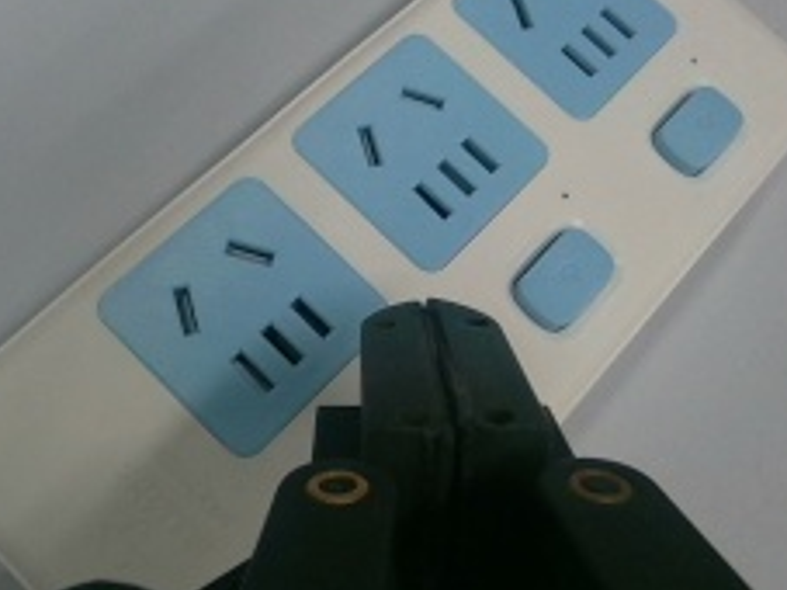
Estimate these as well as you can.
> In this wrist photo, which way must the blue button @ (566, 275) be shifted sideways to sit at the horizontal centre?
left
> Does the power strip need to move down or up in the image so that it reaches the blue button?
down
